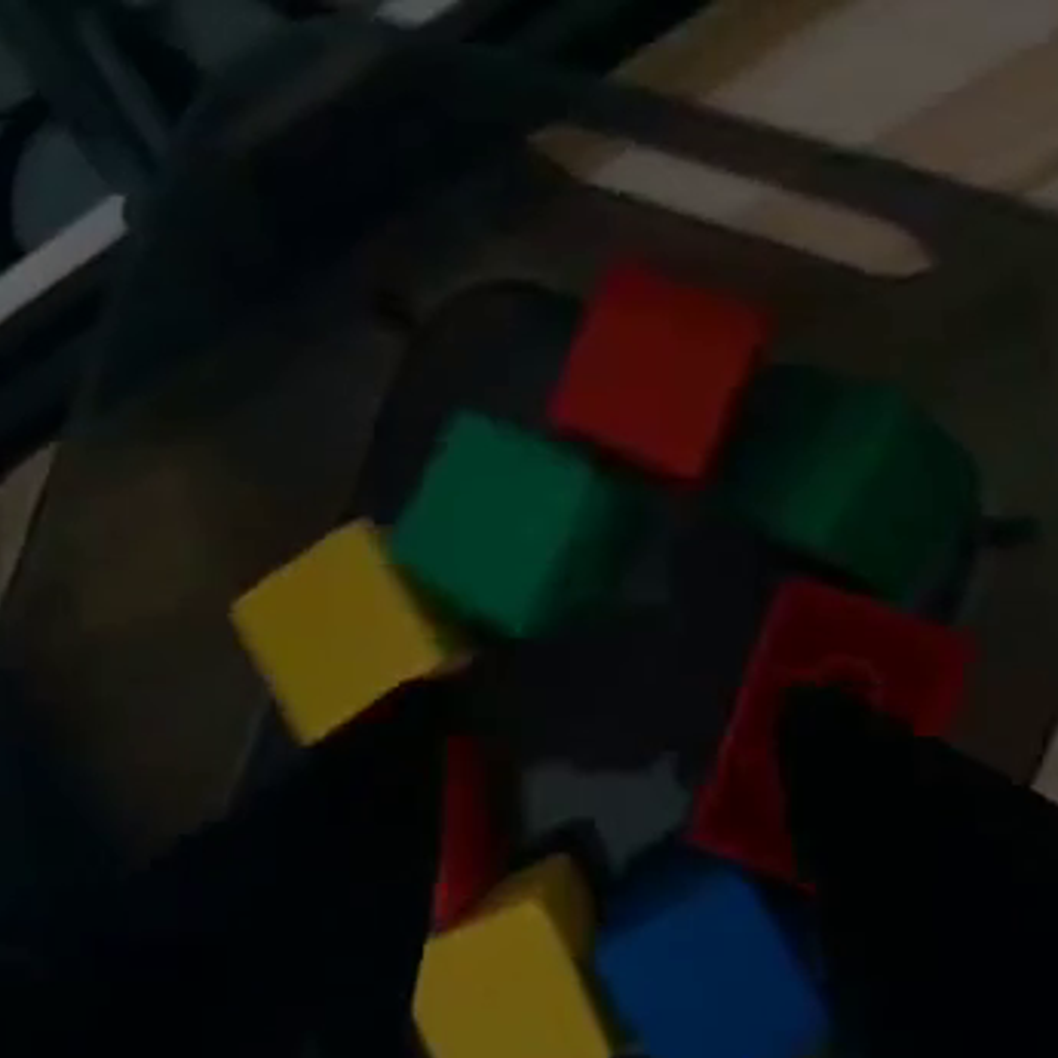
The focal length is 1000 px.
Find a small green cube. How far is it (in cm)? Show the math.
Location: (510, 525)
Edge pixels: (421, 482), (611, 581)
Span in the image = √((611 − 421)² + (581 − 482)²) = 214 px
Actual span ≈ 3.7 cm
Depth = focal length × actual span / span in the image = 1000 × 3.7 / 214 = 17.3 cm
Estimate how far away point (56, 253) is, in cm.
21.4
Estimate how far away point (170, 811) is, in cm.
20.5
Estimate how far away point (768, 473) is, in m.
0.16
